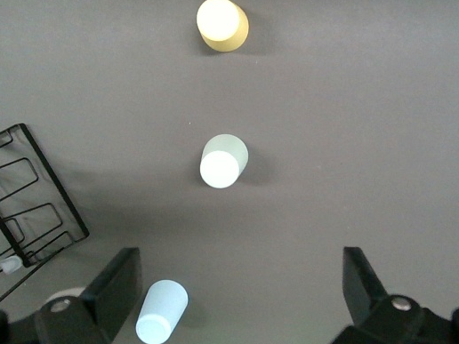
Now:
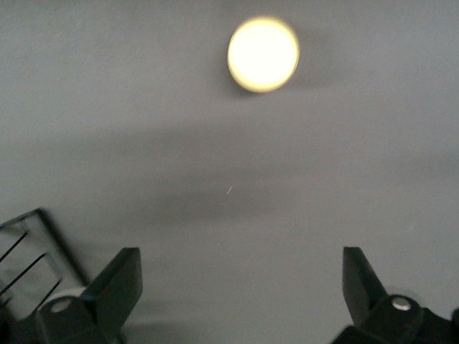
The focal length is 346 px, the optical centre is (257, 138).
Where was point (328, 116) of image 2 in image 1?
[266, 76]
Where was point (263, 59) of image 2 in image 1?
[216, 18]
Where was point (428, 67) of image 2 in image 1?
[336, 48]
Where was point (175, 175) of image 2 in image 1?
[153, 108]
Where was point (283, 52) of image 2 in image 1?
[229, 15]
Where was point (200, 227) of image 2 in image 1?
[167, 150]
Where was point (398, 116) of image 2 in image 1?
[315, 81]
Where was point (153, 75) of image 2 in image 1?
[147, 33]
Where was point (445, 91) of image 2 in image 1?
[347, 66]
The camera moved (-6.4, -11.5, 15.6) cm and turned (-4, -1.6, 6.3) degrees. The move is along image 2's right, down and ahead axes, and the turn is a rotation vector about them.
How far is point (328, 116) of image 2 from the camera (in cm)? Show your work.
Same point in image 1: (266, 76)
Lens distortion: small
Corrected for the turn = (266, 76) rotated by (4, 1.6, -6.3) degrees = (268, 50)
Disparity in y = 50 − 116 = -66 px
Pixels from centre = 50 − 138 = -88 px
Depth = (focal length × move down − pixels from centre × move ahead) ÷ disparity = (346 × (-11.5) − (-88) × 15.6) ÷ (-66) = (-3979 − (-1372.8)) ÷ (-66) = -2606.2 ÷ (-66) = 39.5 cm
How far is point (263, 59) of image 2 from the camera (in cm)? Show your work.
Same point in image 1: (216, 18)
Lens distortion: small
Corrected for the turn = (216, 18) rotated by (4, 1.6, -6.3) degrees = (210, -4)
Disparity in y = -4 − 59 = -63 px
Pixels from centre = -4 − 138 = -142 px
Depth = (focal length × move down − pixels from centre × move ahead) ÷ disparity = (346 × (-11.5) − (-142) × 15.6) ÷ (-63) = (-3979 − (-2215.2)) ÷ (-63) = -1763.8 ÷ (-63) = 28.0 cm
